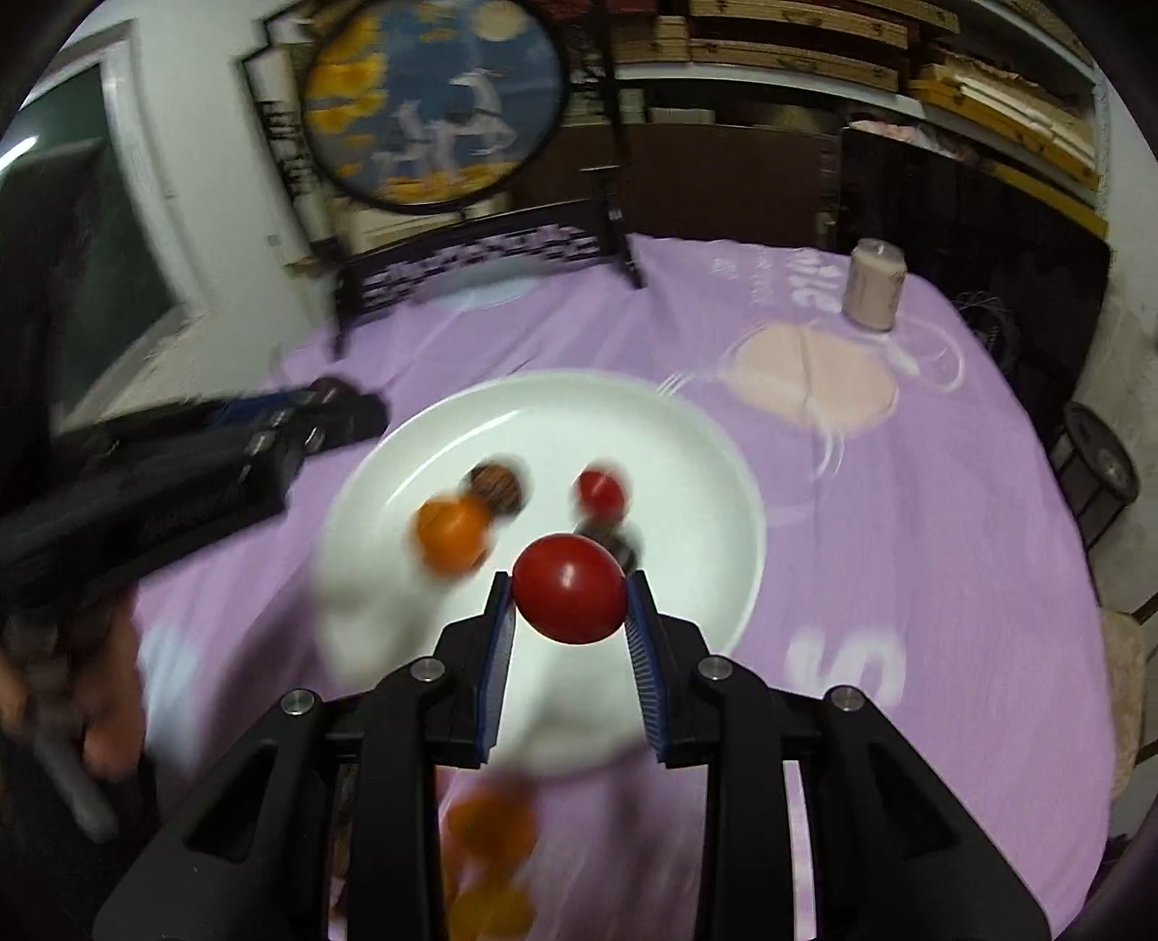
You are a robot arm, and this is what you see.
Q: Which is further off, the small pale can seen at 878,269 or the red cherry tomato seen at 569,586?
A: The small pale can is the more distant one.
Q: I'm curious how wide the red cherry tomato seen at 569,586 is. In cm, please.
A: My estimate is 3.0 cm.
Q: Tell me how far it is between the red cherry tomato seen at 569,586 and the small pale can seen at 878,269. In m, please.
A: Estimated: 0.441 m.
